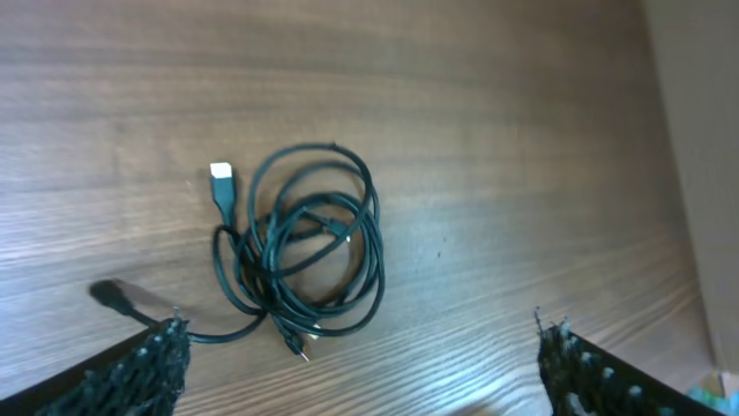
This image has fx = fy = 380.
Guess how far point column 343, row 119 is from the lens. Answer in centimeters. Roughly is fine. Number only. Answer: 39
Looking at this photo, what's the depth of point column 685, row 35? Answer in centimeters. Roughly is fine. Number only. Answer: 72
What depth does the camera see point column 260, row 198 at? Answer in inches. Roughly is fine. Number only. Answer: 13
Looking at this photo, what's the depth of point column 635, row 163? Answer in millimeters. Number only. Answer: 675
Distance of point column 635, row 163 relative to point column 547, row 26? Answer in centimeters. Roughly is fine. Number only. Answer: 30
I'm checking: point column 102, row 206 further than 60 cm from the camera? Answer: No
